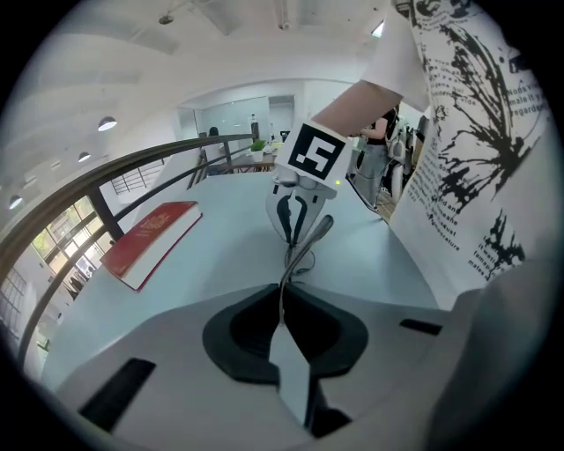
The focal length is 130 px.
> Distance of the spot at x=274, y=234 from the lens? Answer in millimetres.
297 millimetres
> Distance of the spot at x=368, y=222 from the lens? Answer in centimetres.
30.8 centimetres
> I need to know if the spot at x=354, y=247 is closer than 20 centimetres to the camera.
nope
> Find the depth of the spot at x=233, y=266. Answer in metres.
0.229 metres
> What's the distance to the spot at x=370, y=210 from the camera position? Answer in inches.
13.9 inches
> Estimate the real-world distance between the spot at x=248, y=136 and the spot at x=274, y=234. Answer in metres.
2.616 metres
